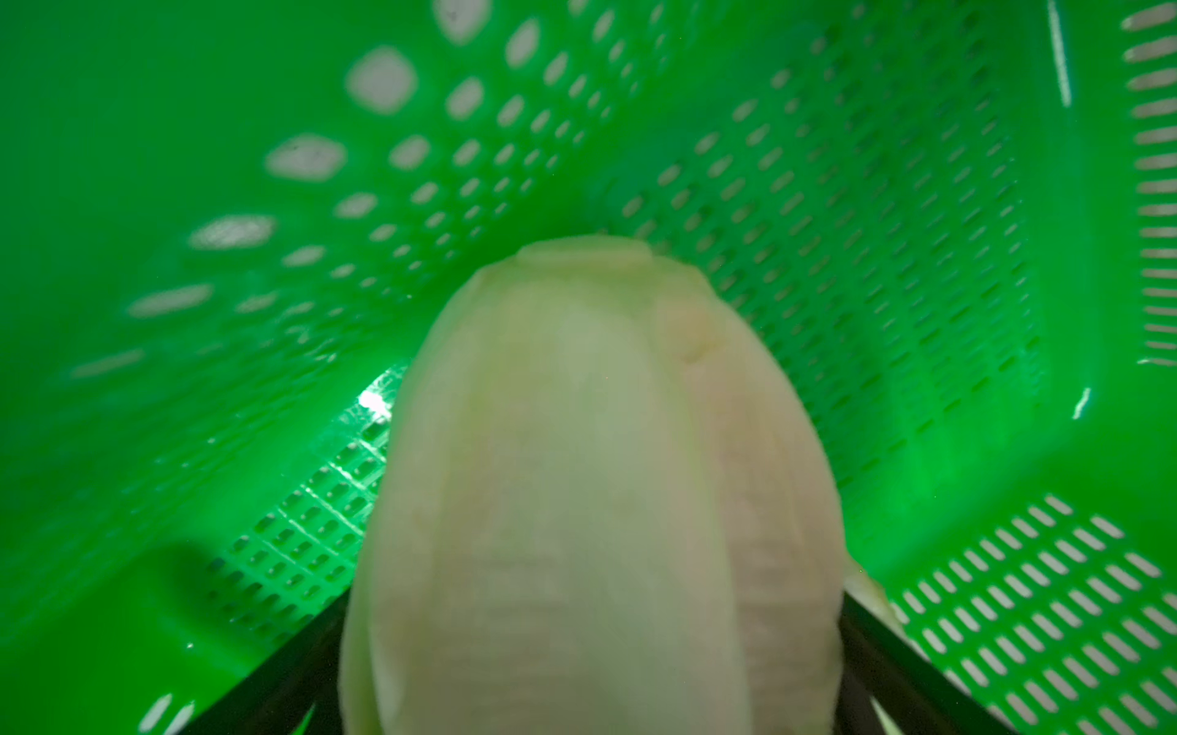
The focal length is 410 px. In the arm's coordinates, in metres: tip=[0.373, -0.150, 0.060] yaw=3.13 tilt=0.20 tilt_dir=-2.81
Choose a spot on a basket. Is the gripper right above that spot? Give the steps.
Basket: at (905, 166)
Going straight down, the gripper lands at: (563, 473)
Error right in the image ≈ 0.096 m
Error up in the image ≈ 0.086 m
Image right, in the arm's axes = (cos(yaw), sin(yaw)) = (cos(3.13), sin(3.13)) = (-1.000, 0.012)
Image up, in the arm's axes = (-sin(yaw), cos(yaw)) = (-0.012, -1.000)
Move = error right × image right + error up × image up = 0.096 × (-1.000, 0.012) + 0.086 × (-0.012, -1.000) = (-0.097, -0.085) m
New position = tip + move = (0.373, -0.150) + (-0.097, -0.085) = (0.276, -0.235) m
Length of the move = √((-0.097)² + (-0.085)²) = 0.129 m
Lined up (within 0.02 m)? 0.129 ≥ 0.02, so no
